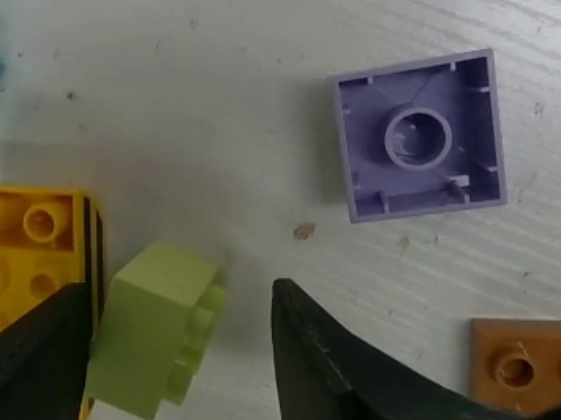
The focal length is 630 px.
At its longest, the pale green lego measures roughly 42 millimetres.
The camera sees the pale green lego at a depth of 140 millimetres.
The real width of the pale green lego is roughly 25 millimetres.
